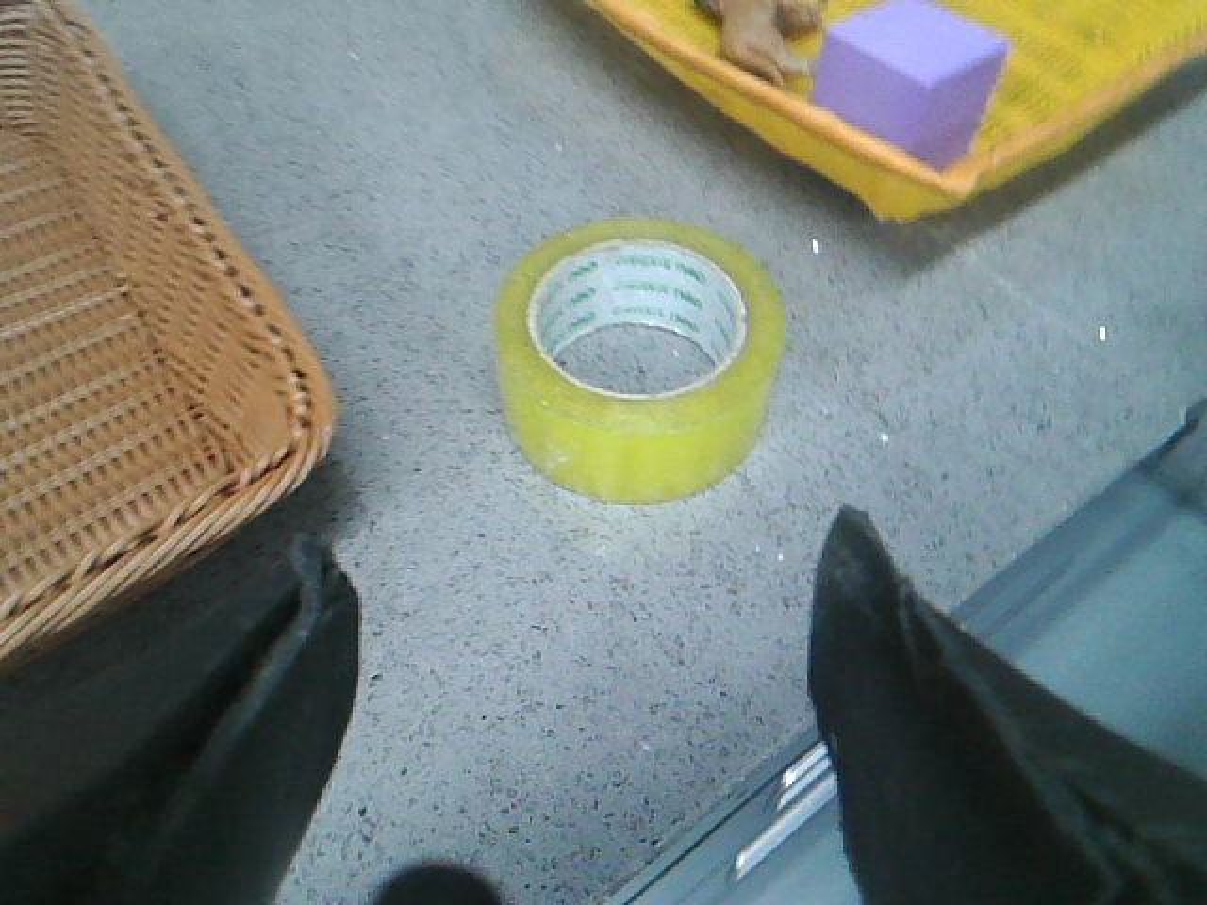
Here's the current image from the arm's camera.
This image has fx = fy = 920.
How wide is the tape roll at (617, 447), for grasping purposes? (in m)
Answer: About 0.101m.
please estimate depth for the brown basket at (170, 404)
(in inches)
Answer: About 14.2in.
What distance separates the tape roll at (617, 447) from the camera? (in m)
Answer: About 0.323m.
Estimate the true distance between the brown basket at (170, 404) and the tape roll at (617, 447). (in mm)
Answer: About 177mm.
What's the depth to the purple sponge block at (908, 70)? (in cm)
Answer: About 39.3cm.
